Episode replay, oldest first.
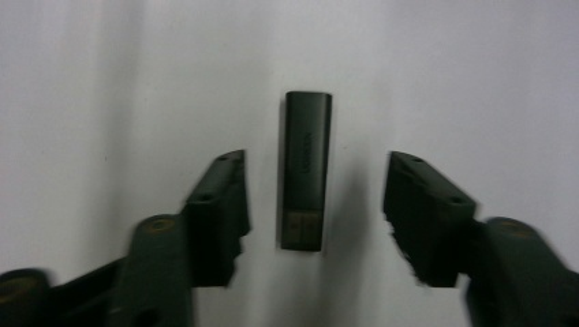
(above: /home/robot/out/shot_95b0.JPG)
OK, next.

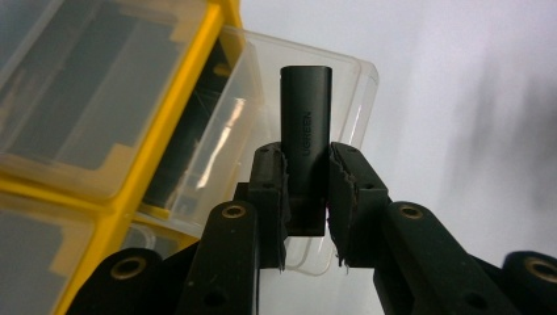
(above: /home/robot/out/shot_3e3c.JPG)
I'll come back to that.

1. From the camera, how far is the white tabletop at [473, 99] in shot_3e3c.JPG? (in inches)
approx. 10.2 inches
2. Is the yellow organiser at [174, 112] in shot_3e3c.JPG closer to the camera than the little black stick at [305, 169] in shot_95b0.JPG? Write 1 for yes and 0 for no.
0
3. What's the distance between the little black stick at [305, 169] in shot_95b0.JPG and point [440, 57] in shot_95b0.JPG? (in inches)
approx. 2.9 inches
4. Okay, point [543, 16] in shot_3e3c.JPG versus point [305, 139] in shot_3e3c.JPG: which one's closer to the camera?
point [305, 139] in shot_3e3c.JPG
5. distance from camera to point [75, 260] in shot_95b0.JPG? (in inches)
approx. 4.7 inches
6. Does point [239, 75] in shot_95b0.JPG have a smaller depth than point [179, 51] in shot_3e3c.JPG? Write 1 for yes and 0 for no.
1
